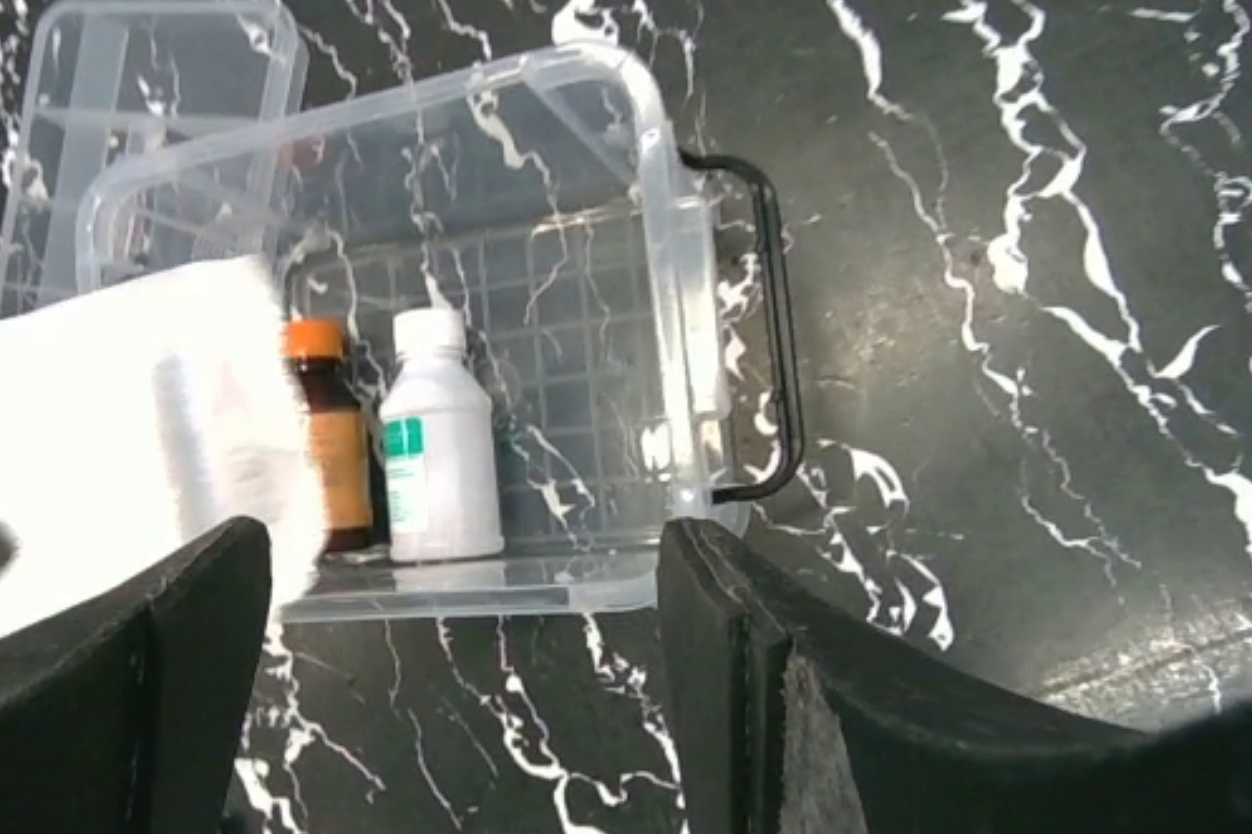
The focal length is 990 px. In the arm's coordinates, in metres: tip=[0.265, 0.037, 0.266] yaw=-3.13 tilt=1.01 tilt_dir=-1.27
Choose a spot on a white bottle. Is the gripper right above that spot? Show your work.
White bottle: pixel (439, 409)
Where the gripper would land: (746, 508)
Error right in the picture ≈ -0.111 m
Error up in the picture ≈ 0.039 m
Picture right, in the arm's axes = (cos(yaw), sin(yaw)) = (cos(-3.13), sin(-3.13)) = (-1.000, -0.012)
Picture up, in the arm's axes = (-sin(yaw), cos(yaw)) = (0.012, -1.000)
Move = error right × picture right + error up × picture up = -0.111 × (-1.000, -0.012) + 0.039 × (0.012, -1.000) = (0.111, -0.038) m
Target = tip + move = (0.265, 0.037) + (0.111, -0.038) = (0.376, -0.001) m
Distance to move = √(0.111² + (-0.038)²) = 0.117 m
Lined up (within 0.02 m)? 0.117 ≥ 0.02, so no
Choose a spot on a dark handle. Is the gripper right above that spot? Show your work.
Dark handle: pixel (769, 220)
Where the gripper would land: (746, 508)
Error right in the picture ≈ 0.010 m
Error up in the picture ≈ 0.112 m
Picture right, in the arm's axes = (cos(yaw), sin(yaw)) = (cos(-3.13), sin(-3.13)) = (-1.000, -0.012)
Picture up, in the arm's axes = (-sin(yaw), cos(yaw)) = (0.012, -1.000)
Move = error right × picture right + error up × picture up = 0.010 × (-1.000, -0.012) + 0.112 × (0.012, -1.000) = (-0.009, -0.112) m
Target = tip + move = (0.265, 0.037) + (-0.009, -0.112) = (0.256, -0.075) m
Distance to move = √((-0.009)² + (-0.112)²) = 0.112 m
Lined up (within 0.02 m)? 0.112 ≥ 0.02, so no
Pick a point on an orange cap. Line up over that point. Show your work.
Orange cap: pixel (308, 338)
Where the gripper would land: (746, 508)
Error right in the picture ≈ -0.176 m
Error up in the picture ≈ 0.071 m
Picture right, in the arm's axes = (cos(yaw), sin(yaw)) = (cos(-3.13), sin(-3.13)) = (-1.000, -0.012)
Picture up, in the arm's axes = (-sin(yaw), cos(yaw)) = (0.012, -1.000)
Move = error right × picture right + error up × picture up = -0.176 × (-1.000, -0.012) + 0.071 × (0.012, -1.000) = (0.177, -0.069) m
Target = tip + move = (0.265, 0.037) + (0.177, -0.069) = (0.442, -0.032) m
Distance to move = √(0.177² + (-0.069)²) = 0.190 m
Lined up already (within 0.02 m)? 0.190 ≥ 0.02, so no
